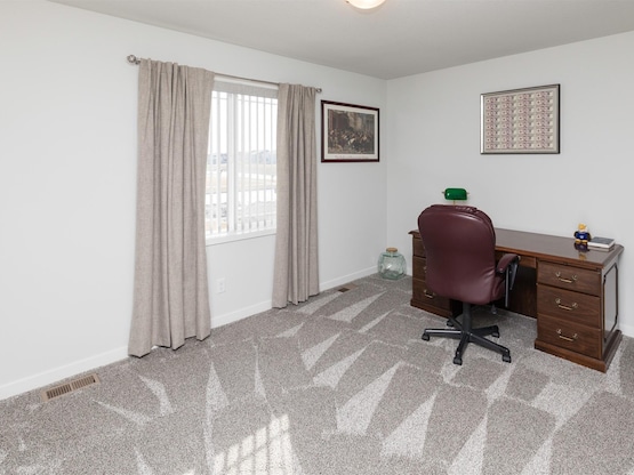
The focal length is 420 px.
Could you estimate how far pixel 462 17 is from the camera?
8.76 ft

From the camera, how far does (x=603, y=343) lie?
2.64 metres

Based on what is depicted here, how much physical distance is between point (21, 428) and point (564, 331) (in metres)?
3.28

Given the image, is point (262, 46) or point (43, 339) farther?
point (262, 46)

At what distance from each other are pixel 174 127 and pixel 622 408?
10.6 ft

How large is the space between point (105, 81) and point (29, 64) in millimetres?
405

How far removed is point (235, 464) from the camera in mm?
1890

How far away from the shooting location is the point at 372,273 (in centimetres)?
492

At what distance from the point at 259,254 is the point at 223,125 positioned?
1.14m

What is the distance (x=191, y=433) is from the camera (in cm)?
212

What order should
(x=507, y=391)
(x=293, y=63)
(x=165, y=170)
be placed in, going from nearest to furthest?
(x=507, y=391), (x=165, y=170), (x=293, y=63)

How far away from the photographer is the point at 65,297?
2.70 meters

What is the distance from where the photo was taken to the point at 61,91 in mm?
2566

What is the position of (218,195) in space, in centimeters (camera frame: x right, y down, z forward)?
(-79, -34, 340)

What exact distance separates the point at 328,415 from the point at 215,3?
2.46 metres

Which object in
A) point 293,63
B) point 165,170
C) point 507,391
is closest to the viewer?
point 507,391

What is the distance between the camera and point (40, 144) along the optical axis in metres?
2.52

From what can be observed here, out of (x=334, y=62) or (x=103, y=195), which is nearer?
(x=103, y=195)

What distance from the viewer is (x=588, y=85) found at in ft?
10.4

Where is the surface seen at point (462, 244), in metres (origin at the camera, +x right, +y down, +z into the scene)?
(0.94, 0.05, 2.65)

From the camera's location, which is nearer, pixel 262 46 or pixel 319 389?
pixel 319 389

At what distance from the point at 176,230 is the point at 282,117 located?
1378mm

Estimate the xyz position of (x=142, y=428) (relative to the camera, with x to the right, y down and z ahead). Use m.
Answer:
(-0.89, 0.98, 2.17)
